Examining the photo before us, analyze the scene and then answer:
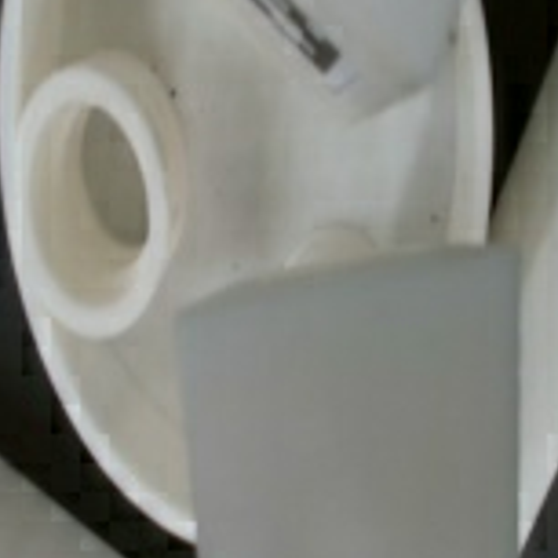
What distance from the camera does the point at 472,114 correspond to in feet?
0.417

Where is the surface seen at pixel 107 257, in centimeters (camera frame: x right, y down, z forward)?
(-4.2, -0.3, 14.4)

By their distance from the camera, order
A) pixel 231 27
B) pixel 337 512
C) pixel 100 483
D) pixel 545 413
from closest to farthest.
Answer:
pixel 337 512, pixel 545 413, pixel 231 27, pixel 100 483

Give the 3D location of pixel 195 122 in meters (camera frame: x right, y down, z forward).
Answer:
(-0.020, -0.022, 0.143)

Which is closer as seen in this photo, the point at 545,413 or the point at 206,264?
the point at 545,413

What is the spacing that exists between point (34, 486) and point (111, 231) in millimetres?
54

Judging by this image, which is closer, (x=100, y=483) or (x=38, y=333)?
(x=38, y=333)

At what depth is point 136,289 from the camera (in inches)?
5.05

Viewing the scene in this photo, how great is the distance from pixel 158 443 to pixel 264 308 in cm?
8.3

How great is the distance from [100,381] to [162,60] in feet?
0.150

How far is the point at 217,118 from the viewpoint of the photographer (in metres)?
0.143

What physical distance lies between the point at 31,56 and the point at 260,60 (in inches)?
1.95

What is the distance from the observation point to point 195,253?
0.149 meters

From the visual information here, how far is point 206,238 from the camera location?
0.485ft

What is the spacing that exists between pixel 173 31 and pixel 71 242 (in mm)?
37

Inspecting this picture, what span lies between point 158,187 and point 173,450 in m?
0.039

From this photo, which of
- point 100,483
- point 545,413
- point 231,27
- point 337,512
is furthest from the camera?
point 100,483

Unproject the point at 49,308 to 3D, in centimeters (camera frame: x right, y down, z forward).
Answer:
(-5.0, 0.4, 12.9)

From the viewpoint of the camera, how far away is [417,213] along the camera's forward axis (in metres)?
0.140

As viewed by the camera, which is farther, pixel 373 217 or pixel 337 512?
pixel 373 217

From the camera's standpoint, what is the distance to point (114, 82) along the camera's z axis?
0.409 ft

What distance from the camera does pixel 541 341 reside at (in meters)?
0.116

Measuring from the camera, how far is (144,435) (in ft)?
0.464
